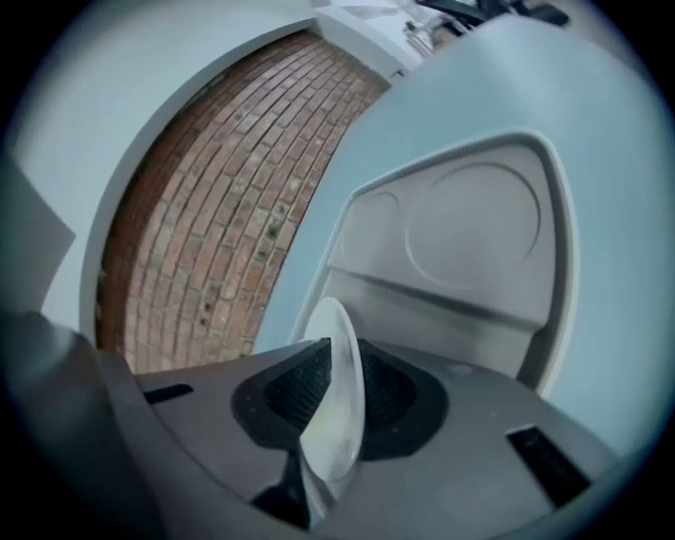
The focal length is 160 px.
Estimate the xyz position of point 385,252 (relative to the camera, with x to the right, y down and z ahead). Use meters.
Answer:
(0.038, -0.011, 0.131)

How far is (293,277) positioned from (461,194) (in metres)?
0.389

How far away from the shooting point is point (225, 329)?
0.508 m

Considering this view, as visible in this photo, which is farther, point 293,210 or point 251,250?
point 293,210

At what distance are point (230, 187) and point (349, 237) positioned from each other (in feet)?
1.843

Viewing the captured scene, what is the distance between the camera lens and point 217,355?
0.493 metres

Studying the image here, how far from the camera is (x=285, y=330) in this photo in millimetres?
321

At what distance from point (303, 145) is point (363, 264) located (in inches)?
27.94

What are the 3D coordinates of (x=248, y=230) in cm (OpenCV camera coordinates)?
(-33.4, -13.0, 52.8)

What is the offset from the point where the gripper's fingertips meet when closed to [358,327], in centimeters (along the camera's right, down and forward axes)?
(2.2, -0.1, 2.4)

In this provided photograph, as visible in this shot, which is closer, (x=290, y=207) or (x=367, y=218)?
(x=367, y=218)

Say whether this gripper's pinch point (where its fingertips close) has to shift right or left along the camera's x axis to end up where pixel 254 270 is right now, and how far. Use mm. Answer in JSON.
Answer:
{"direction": "left", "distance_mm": 310}

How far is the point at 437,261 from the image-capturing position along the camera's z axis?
88mm

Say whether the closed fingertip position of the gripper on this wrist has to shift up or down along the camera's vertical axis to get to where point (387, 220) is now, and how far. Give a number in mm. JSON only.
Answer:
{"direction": "up", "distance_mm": 95}

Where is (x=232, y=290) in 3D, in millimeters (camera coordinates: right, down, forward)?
(-392, 89, 517)

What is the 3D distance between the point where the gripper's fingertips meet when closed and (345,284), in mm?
66

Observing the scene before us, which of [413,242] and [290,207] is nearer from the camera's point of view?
[413,242]

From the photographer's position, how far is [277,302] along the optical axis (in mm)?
464

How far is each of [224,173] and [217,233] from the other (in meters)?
0.226

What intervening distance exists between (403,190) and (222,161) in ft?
2.195

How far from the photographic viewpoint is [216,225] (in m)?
0.473

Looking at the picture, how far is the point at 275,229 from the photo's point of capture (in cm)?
57.6

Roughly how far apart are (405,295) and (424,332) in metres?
0.030

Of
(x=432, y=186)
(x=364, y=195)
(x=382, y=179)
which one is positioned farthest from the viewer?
(x=364, y=195)

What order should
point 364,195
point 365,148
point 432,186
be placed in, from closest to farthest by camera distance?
1. point 432,186
2. point 364,195
3. point 365,148

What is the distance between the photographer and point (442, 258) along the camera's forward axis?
85 millimetres

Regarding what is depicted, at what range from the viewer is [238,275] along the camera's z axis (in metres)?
0.525
